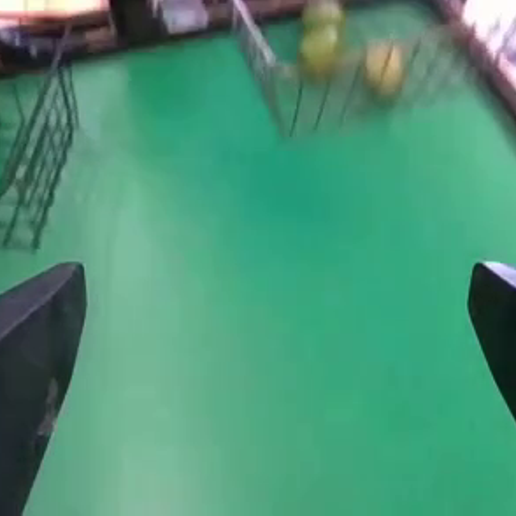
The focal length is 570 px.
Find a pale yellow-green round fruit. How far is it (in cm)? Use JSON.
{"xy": [383, 51], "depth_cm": 64.4}
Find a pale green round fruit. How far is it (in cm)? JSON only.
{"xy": [323, 14], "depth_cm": 67.6}
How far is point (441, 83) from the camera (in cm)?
66.1
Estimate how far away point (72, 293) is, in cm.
10.0
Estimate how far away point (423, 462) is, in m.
0.43
